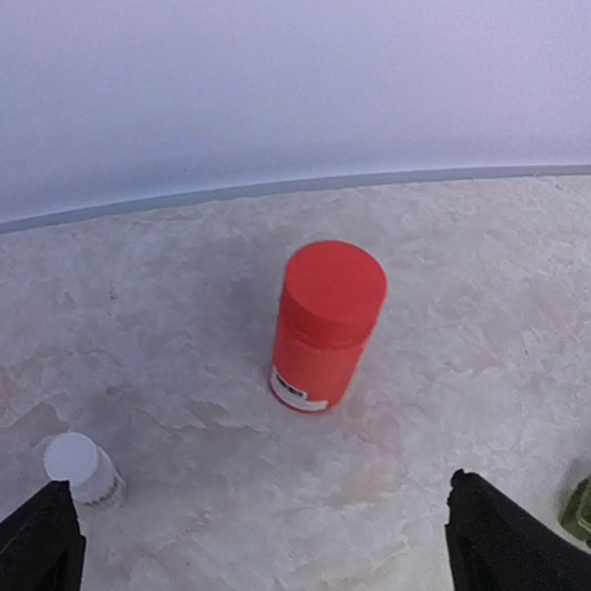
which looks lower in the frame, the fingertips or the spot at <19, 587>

the spot at <19, 587>

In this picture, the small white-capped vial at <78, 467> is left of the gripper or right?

left

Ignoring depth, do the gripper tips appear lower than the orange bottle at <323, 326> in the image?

yes

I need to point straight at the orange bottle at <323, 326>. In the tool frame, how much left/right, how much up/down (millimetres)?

right 30 millimetres / down 24 millimetres

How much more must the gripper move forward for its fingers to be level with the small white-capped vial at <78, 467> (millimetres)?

77 millimetres

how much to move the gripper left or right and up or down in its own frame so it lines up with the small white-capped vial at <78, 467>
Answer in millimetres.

left 88 millimetres / down 82 millimetres

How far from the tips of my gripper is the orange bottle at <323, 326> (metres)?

0.123 metres

